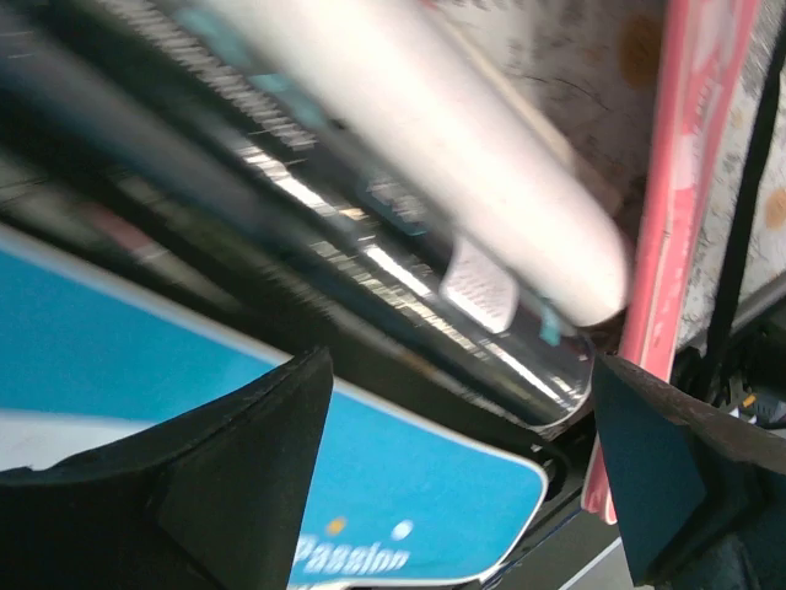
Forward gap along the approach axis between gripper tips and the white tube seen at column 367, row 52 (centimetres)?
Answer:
Roughly 12.6 centimetres.
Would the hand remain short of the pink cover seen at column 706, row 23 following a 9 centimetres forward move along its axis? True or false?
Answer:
true
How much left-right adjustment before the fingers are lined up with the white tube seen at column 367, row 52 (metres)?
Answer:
0.038 metres to the left, approximately.
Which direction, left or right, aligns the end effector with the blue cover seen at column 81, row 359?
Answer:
My answer: left.
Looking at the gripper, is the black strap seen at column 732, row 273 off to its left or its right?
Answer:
Right, I think.
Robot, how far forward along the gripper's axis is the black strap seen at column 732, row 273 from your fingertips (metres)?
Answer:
0.232 metres from the fingertips.
